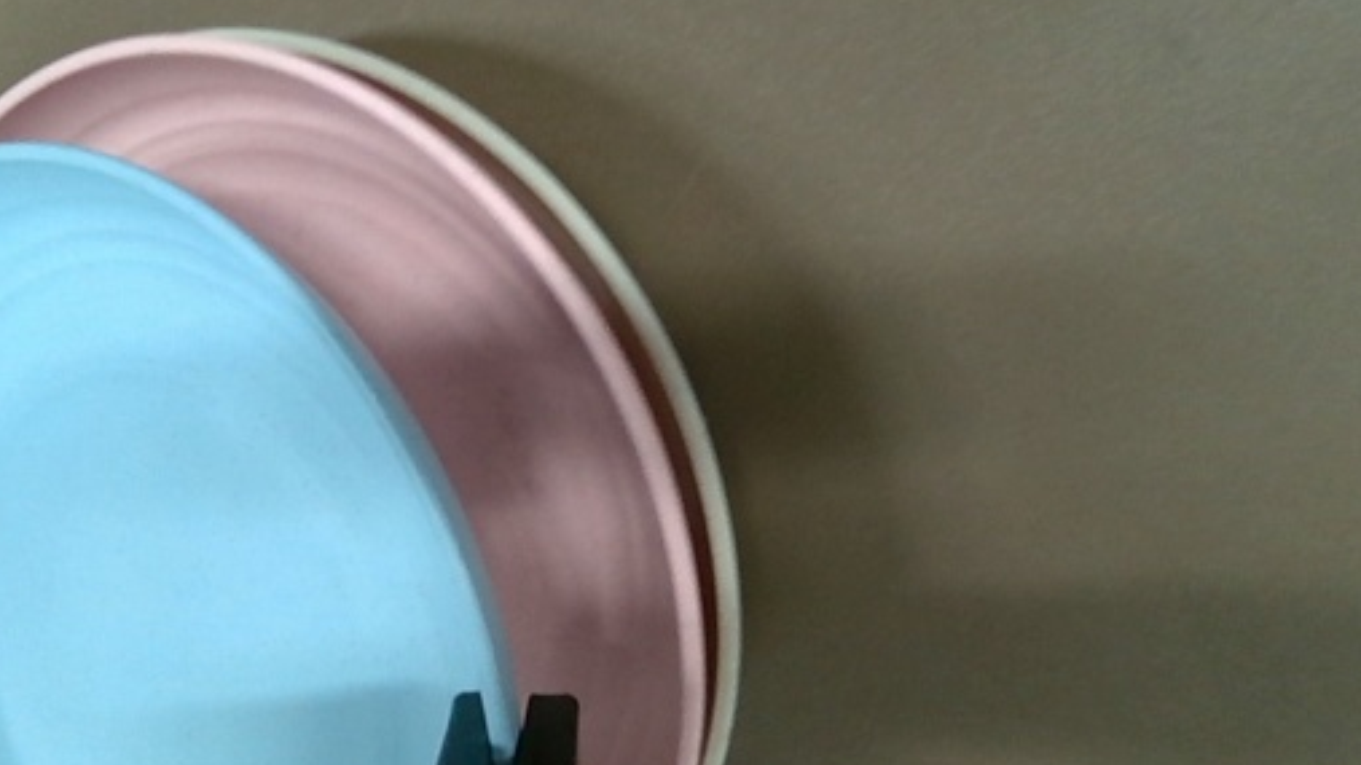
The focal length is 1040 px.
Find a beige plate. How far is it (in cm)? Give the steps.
Pixel: (634, 331)
Edges: (134, 38), (736, 665)
Size in pixels = √((736 − 134)² + (665 − 38)²) = 869 px
Physical size ≈ 16.7 cm
Distance = focal length × physical size ÷ size in pixels = 1040 × 16.7 ÷ 869 = 20.0 cm
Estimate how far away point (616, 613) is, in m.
0.195
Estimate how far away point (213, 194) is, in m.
0.216
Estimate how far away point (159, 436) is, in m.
0.207
